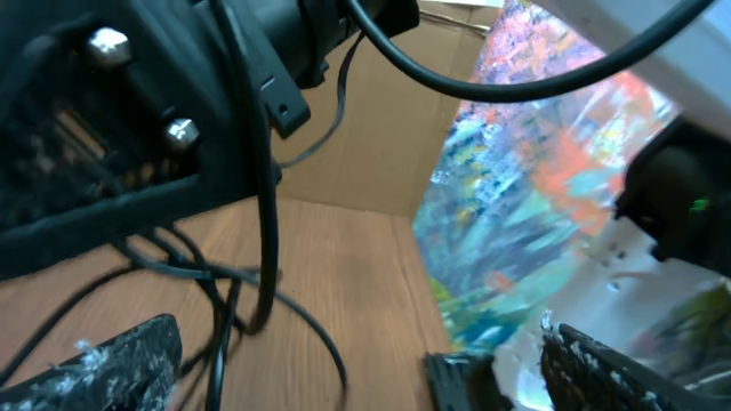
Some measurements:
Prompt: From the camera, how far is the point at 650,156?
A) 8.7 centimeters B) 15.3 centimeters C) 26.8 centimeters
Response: C) 26.8 centimeters

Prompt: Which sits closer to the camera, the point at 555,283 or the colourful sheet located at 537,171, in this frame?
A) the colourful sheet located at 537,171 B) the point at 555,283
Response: A) the colourful sheet located at 537,171

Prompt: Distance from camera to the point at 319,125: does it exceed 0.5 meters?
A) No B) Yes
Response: B) Yes

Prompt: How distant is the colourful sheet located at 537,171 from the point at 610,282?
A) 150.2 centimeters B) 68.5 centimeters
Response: B) 68.5 centimeters

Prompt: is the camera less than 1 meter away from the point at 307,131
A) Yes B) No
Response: A) Yes

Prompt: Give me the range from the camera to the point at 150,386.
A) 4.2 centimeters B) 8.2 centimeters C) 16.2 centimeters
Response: B) 8.2 centimeters

